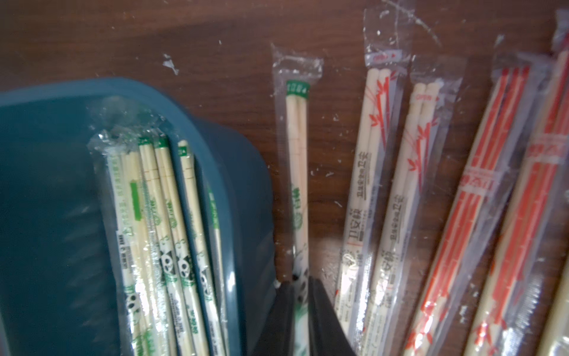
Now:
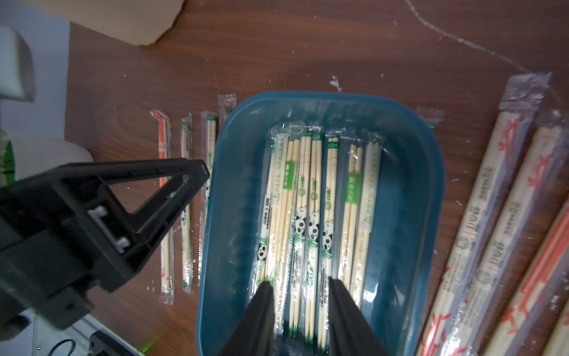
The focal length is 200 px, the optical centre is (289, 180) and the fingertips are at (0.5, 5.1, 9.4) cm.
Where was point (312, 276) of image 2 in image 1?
[195, 323]
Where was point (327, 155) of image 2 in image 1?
[180, 165]
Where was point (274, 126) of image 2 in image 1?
[90, 139]
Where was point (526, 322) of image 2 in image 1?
[431, 346]
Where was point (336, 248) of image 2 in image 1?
[212, 287]
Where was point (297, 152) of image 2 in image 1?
[138, 168]
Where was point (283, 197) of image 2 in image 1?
[137, 230]
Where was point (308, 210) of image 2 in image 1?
[171, 241]
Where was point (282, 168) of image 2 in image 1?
[126, 193]
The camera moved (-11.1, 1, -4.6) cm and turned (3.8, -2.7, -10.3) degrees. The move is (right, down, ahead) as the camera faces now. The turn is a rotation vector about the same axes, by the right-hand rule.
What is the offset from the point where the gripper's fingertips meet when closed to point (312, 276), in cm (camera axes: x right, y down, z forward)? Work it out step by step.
Same point in image 1: (195, 323)
Lens distortion: small
Without the rotation = (195, 323) rotated by (-3.8, 2.7, 10.3) degrees = (176, 321)
Shift in x = 176 - 312 = -136 px
Pixels from centre = 176 - 289 = -113 px
Depth = (focal length × move right - pixels from centre × move ahead) / shift = (200 × (-11.1) - (-113) × (-4.6)) / (-136) = (-2220 - 519.8) / (-136) = -2739.8 / (-136) = 20.1 cm
Right of the camera ≈ 2.3 cm
Down from the camera ≈ 9.0 cm
From the fingertips = (right, down, depth) - fingertips = (2.3, 9.0, 20.1) - (0.5, 5.1, 9.4) = (1.8, 3.9, 10.7) cm
Is that point where the fingertips would close? no
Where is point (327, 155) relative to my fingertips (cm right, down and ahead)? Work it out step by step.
Same point in image 1: (180, 165)
Lens distortion: small
Without the rotation = (180, 165) rotated by (-3.8, 2.7, 10.3) degrees = (196, 161)
Shift in x = 196 - 327 = -131 px
Pixels from centre = 196 - 289 = -93 px
Depth = (focal length × move right - pixels from centre × move ahead) / shift = (200 × (-11.1) - (-93) × (-4.6)) / (-131) = (-2220 - 427.8) / (-131) = -2647.8 / (-131) = 20.2 cm
Right of the camera ≈ 3.7 cm
Down from the camera ≈ -2.4 cm
From the fingertips = (right, down, depth) - fingertips = (3.7, -2.4, 20.2) - (0.5, 5.1, 9.4) = (3.2, -7.5, 10.8) cm
Is that point where the fingertips would close? no
